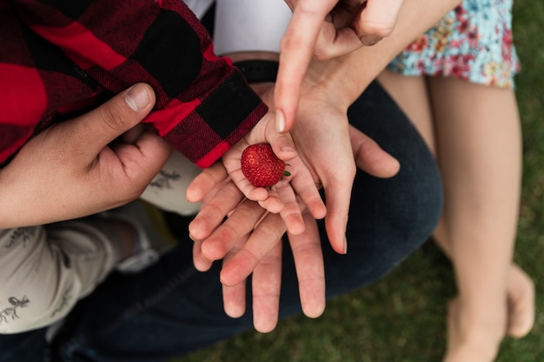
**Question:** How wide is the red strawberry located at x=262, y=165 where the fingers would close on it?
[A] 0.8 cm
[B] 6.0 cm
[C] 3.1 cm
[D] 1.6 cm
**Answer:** [C] 3.1 cm

